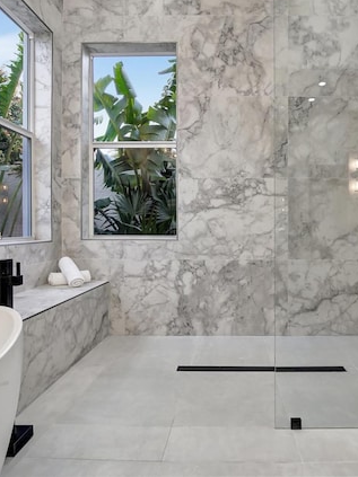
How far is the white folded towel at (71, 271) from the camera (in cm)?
298.4
